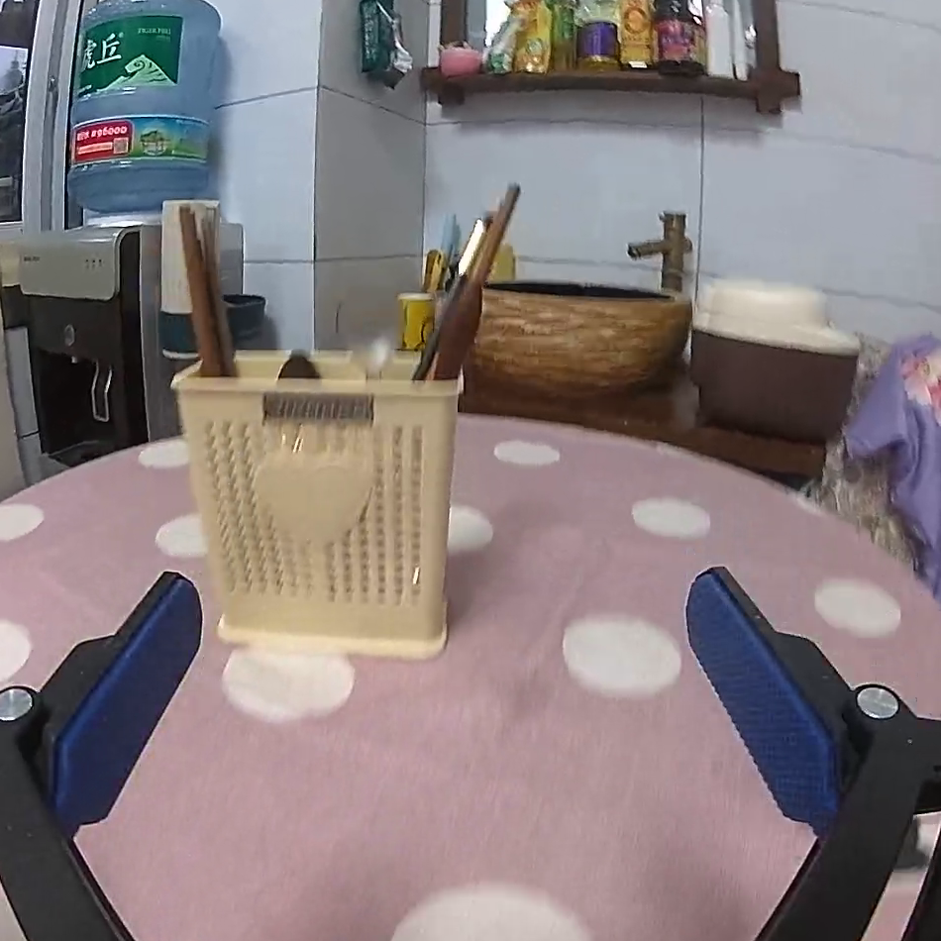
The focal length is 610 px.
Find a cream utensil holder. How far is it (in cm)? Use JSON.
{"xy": [323, 483], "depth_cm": 28.7}
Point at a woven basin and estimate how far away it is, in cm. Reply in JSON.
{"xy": [549, 337], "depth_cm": 81.2}
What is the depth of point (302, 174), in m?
0.942
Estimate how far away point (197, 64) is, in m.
0.845
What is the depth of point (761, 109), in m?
0.947
